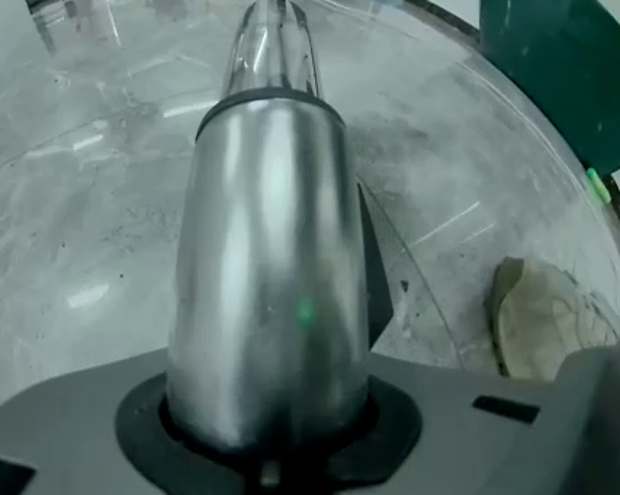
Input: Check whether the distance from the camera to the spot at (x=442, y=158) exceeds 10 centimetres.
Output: Yes.
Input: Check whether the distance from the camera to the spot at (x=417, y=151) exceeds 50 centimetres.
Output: No.
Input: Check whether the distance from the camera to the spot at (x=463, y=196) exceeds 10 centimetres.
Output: Yes.
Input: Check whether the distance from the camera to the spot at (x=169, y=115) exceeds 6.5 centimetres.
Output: Yes.
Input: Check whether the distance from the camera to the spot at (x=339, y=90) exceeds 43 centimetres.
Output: No.
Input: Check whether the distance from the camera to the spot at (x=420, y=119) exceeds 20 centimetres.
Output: Yes.
